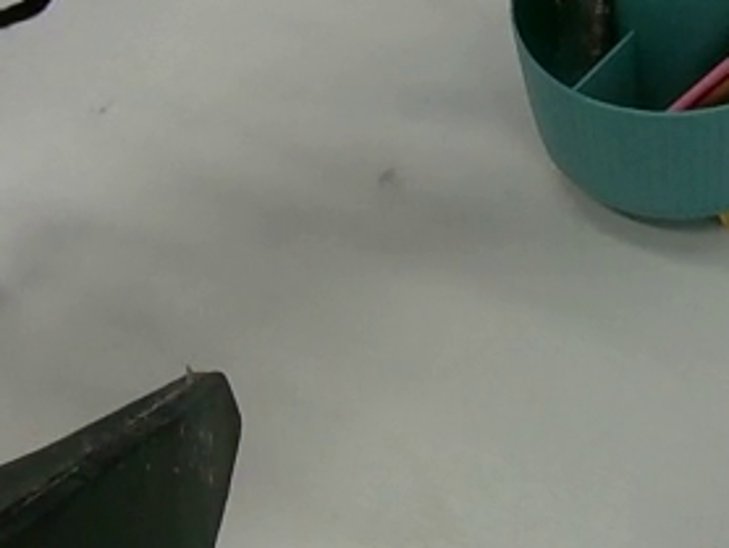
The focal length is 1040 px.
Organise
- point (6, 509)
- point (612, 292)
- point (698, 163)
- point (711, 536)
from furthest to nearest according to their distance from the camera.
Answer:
point (612, 292) → point (698, 163) → point (711, 536) → point (6, 509)

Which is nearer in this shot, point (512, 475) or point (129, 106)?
point (512, 475)

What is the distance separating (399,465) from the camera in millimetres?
455

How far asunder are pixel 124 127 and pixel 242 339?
0.17 metres

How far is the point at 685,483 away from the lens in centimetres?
41.4

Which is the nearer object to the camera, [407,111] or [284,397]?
[284,397]

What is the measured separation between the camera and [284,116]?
23.31 inches

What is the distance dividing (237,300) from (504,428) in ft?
0.51

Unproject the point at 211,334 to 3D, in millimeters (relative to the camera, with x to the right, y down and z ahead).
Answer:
(-72, 29, 522)

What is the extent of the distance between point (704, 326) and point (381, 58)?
0.25 metres

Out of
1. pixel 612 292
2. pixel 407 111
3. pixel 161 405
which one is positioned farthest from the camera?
pixel 407 111

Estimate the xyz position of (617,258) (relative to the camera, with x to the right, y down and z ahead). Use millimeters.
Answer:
(121, -7, 482)

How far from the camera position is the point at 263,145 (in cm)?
58.4

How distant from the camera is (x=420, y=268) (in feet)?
1.67

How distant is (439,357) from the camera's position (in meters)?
0.48

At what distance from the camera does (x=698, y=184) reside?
438 millimetres

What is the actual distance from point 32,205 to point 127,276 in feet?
0.28

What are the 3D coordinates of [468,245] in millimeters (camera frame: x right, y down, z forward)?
(52, -14, 510)

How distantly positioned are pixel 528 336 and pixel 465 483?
75 mm

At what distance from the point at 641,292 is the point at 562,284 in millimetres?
37

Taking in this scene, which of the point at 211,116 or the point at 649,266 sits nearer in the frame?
the point at 649,266

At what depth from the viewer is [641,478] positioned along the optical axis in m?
0.42

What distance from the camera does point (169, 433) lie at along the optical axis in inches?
5.16
